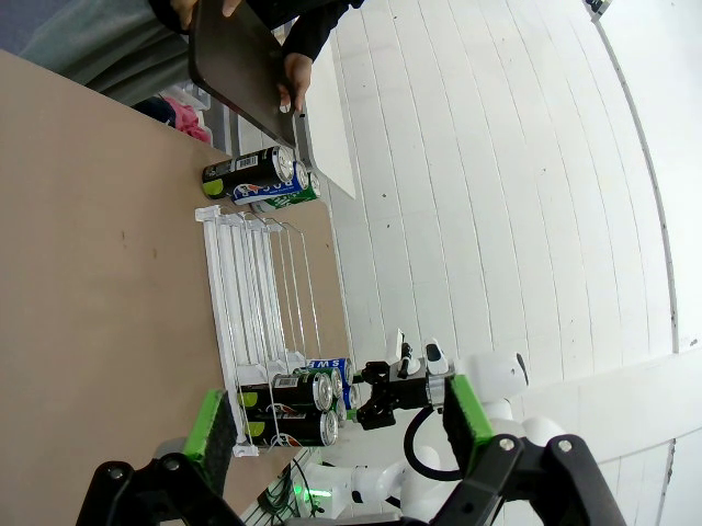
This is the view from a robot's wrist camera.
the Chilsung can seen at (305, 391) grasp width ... 5cm
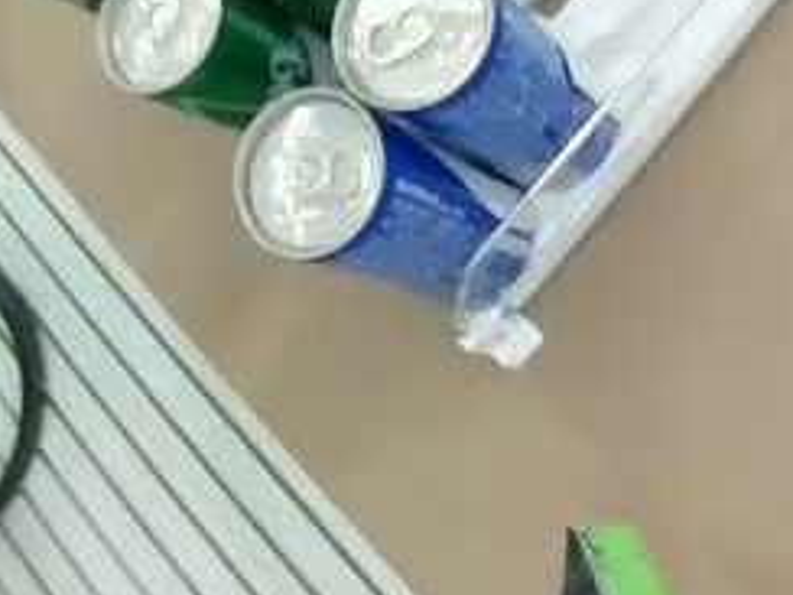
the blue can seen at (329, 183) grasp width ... 5cm
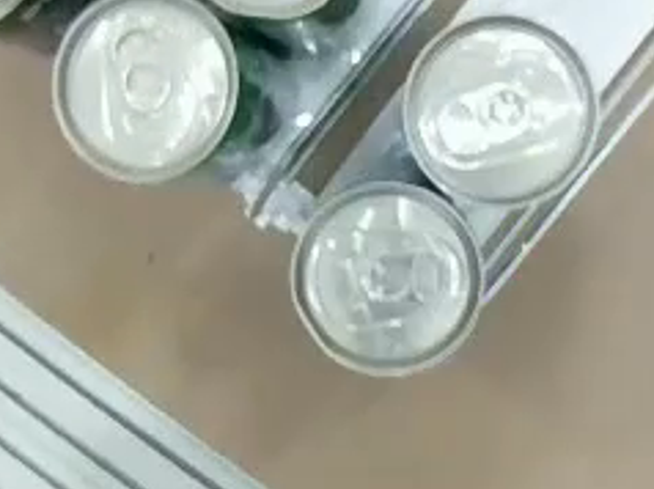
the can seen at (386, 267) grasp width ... 5cm
